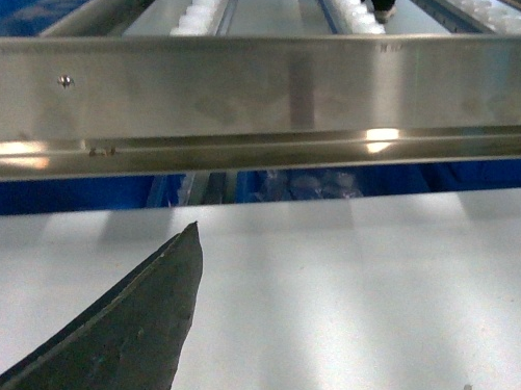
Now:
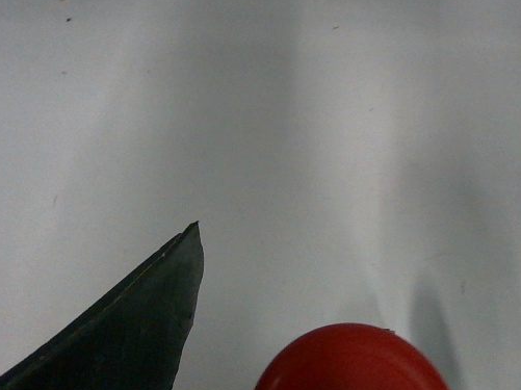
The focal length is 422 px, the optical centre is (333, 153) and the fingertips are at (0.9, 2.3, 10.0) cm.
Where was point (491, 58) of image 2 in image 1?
[394, 278]
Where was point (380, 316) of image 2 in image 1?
out of view
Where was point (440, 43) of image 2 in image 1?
[365, 271]
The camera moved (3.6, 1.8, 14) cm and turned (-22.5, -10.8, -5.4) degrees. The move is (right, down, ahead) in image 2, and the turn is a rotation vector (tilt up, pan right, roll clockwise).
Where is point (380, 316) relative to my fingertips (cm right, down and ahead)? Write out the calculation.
Match in image 1: out of view, so can't triangulate
Depth by eye ≈ 14.1 cm
Right of the camera = (x − centre x) × depth / focal length = (380 − 333) × 14.1 / 422 = 1.6 cm
Down from the camera = (y − centre y) × depth / focal length = (316 − 153) × 14.1 / 422 = 5.4 cm
Offset = (right, down, depth) − fingertips = (1.6, 5.4, 14.1) − (0.9, 2.3, 10.0) = (0.7, 3.1, 4.1) cm
Would closing now pinch that exact spot? no
